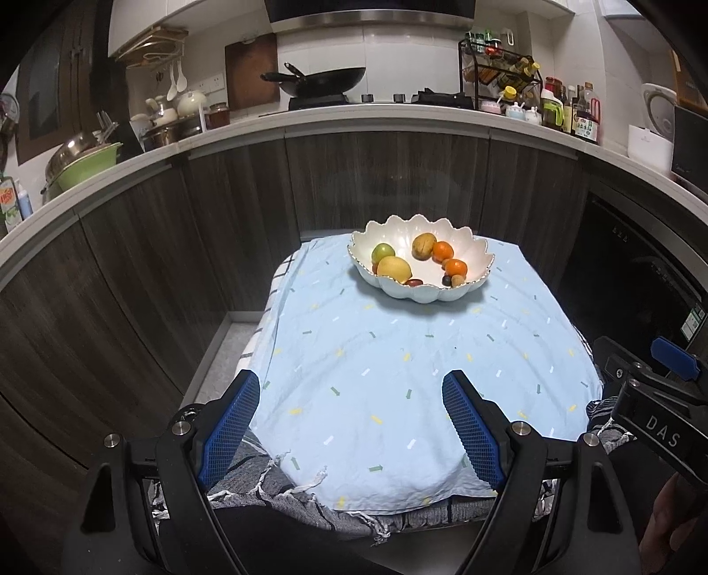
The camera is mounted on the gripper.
distance camera the blue cloth at (398, 376)
(in metres)
Answer:
0.353
Could you check which is nearer to the camera, pixel (203, 381) or the fruit bowl at (474, 257)?
Answer:
fruit bowl at (474, 257)
Where along the depth axis is pixel (311, 352), counting from the camera (metres)?
Answer:
0.394
Tell me how far into the scene pixel (198, 318) sits, measured from the camera. (in metres)
Answer:
0.887
Of pixel (408, 477) and pixel (285, 370), which is a longer way from the camera?
Answer:
pixel (285, 370)
Tell me which of pixel (339, 285) and pixel (434, 157) sits nearer to the lens.
Answer:
pixel (339, 285)
